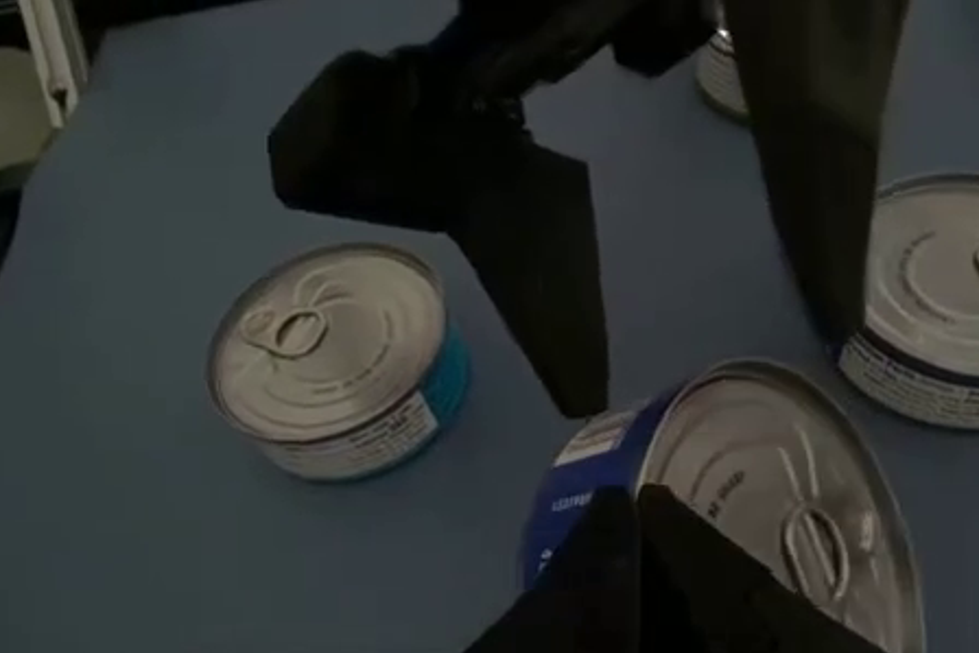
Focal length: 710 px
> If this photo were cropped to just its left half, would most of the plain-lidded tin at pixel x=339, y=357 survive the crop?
yes
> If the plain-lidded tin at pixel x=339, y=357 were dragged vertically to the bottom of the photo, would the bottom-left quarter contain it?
yes
